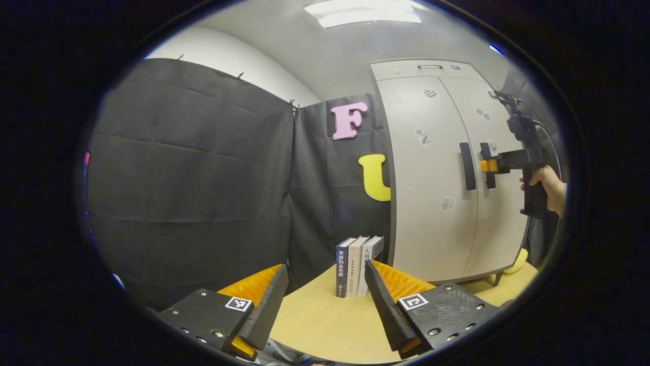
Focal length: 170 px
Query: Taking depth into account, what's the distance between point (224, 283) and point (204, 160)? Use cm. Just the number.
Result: 77.8
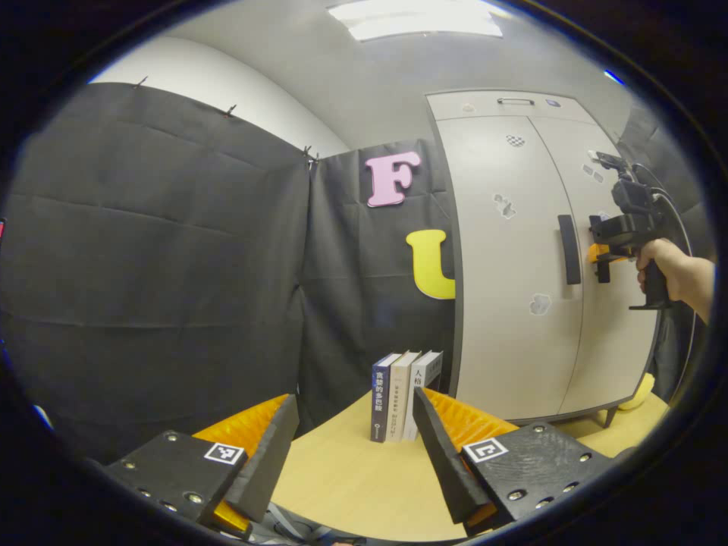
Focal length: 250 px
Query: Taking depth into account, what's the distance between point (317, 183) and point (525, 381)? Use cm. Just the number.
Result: 137.1
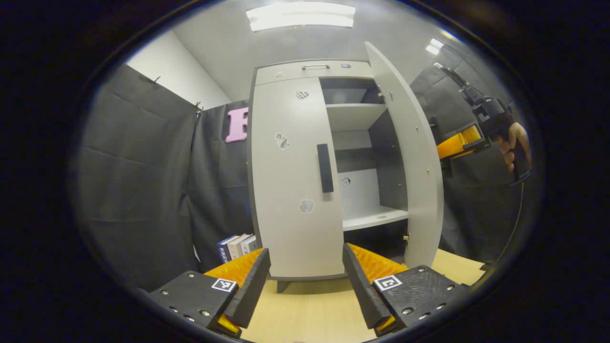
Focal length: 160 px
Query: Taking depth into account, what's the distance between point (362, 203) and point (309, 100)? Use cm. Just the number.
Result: 61.2
